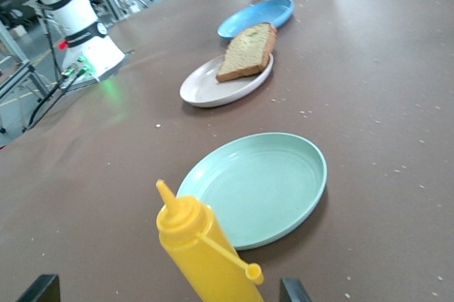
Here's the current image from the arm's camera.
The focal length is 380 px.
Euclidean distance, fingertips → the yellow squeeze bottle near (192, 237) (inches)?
About 4.3 in from the yellow squeeze bottle near (192, 237).
